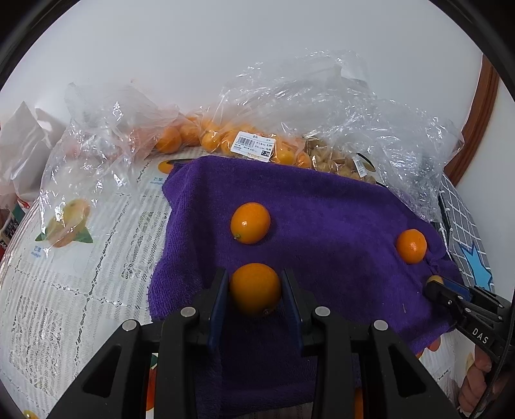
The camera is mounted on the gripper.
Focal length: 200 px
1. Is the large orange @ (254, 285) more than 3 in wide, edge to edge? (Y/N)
N.
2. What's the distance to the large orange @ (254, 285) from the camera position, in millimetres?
Around 104 mm.
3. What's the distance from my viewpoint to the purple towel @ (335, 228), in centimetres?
Around 20.4 cm.
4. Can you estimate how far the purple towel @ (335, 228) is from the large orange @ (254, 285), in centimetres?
Around 13.6 cm.
